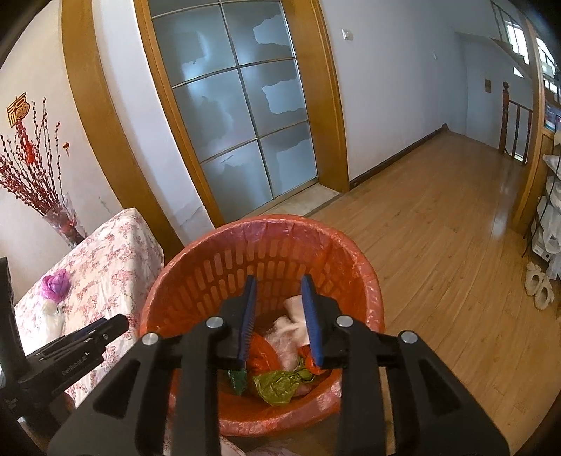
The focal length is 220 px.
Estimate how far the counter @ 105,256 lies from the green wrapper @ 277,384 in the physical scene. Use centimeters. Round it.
about 40 centimeters
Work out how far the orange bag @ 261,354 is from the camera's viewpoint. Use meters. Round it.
about 0.33 meters
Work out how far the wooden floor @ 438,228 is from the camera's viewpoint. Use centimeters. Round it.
about 113 centimeters
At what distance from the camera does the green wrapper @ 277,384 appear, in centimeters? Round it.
about 27 centimeters
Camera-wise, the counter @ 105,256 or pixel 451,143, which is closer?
the counter @ 105,256
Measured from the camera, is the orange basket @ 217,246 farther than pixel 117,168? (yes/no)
no
